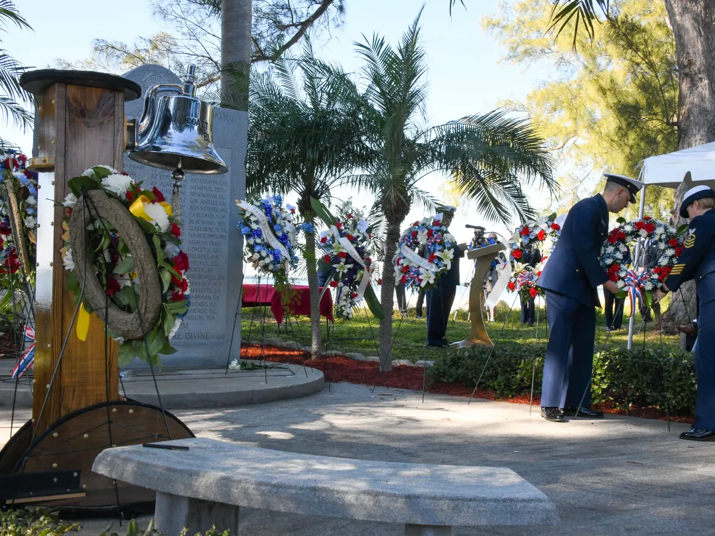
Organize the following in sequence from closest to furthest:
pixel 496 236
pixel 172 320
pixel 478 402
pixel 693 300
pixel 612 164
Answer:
pixel 172 320, pixel 478 402, pixel 496 236, pixel 693 300, pixel 612 164

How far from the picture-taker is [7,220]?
6258mm

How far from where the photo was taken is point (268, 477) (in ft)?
9.03

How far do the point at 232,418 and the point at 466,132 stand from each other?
18.6 feet

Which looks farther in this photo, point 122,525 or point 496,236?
point 496,236

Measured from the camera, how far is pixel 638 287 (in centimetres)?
673

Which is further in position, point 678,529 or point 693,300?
point 693,300

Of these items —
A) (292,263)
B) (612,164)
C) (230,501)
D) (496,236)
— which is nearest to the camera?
(230,501)

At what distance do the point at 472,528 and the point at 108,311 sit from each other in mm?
2083

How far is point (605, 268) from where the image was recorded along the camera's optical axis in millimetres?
6895

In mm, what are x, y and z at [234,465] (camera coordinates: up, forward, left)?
(-757, 2965, 473)

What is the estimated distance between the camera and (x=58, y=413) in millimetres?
3921

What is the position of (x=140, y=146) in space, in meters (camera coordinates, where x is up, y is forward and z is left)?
(0.62, 3.96, 1.10)

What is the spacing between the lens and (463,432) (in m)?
6.33

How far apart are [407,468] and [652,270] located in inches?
175

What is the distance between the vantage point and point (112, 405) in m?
3.88

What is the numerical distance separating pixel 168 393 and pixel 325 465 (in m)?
4.55

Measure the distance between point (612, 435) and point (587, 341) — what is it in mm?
933

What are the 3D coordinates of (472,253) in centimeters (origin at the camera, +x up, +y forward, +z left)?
(23, 1225, -183)

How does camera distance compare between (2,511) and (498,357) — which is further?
(498,357)

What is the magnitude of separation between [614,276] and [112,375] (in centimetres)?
454

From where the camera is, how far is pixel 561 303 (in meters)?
6.73

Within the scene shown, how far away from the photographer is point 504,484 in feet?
9.02
